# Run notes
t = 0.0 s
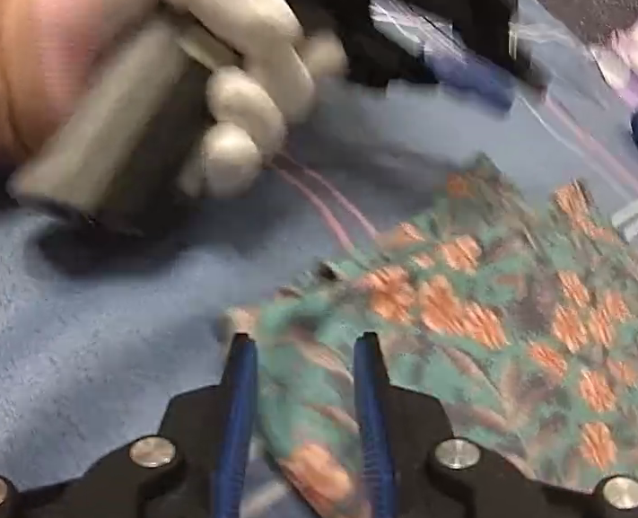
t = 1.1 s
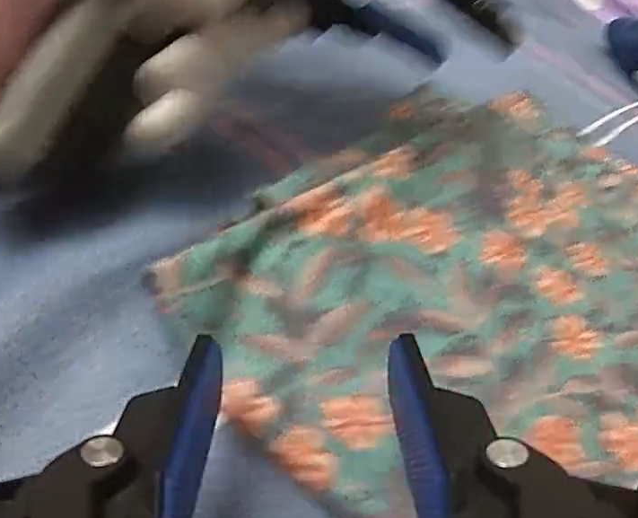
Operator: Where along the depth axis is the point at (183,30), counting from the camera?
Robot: Approx. 15.3 cm
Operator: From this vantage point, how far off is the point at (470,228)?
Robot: Approx. 19.5 cm
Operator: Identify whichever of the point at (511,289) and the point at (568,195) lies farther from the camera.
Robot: The point at (568,195)
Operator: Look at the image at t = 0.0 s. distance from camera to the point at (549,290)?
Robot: Approx. 22.0 cm
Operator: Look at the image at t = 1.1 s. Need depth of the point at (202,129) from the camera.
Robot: Approx. 22.0 cm
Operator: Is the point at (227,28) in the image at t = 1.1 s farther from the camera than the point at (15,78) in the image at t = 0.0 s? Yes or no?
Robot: Yes
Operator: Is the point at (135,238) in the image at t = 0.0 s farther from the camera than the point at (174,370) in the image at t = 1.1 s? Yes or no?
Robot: Yes
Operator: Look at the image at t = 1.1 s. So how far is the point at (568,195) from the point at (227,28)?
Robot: Approx. 16.7 cm
